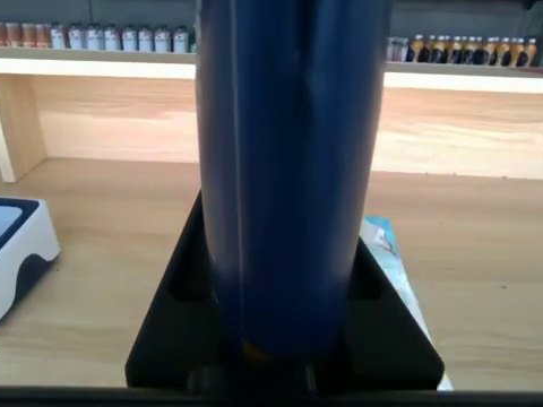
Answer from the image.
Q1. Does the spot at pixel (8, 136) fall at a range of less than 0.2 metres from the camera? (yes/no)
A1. No

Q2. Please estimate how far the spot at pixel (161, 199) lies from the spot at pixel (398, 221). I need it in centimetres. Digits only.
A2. 32.3

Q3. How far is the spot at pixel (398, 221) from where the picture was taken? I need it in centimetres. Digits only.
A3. 51.7

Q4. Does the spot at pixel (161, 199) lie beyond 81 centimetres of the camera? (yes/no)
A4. No

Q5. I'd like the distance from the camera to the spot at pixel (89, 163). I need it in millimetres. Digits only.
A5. 575

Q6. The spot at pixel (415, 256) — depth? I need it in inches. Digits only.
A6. 18.0

